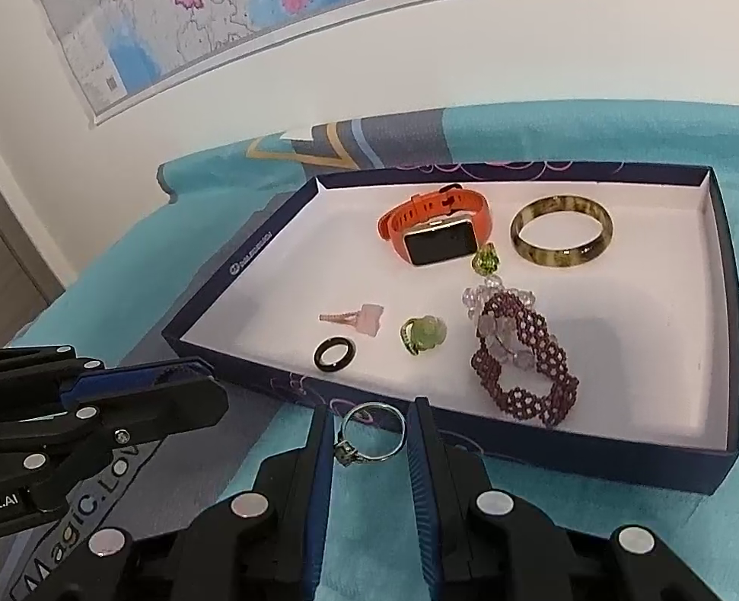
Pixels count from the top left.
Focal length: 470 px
The camera is separated from the spot at pixel (90,43) by 52.6 cm.
The additional distance from the camera to the spot at pixel (199,132), beyond the spot at pixel (715,285), is 36.5 cm.
The z-distance from the camera to the spot at pixel (358,338) is 25.2 cm.
A string stretched from the spot at pixel (358,338) to the spot at pixel (715,285) would measure 19.2 cm.
The spot at pixel (158,576) sits 6.4 cm from the camera.
The camera's distance to the spot at pixel (691,126) comes out to 25.4 cm.
The camera sees the spot at pixel (377,335) at a depth of 24.9 cm.
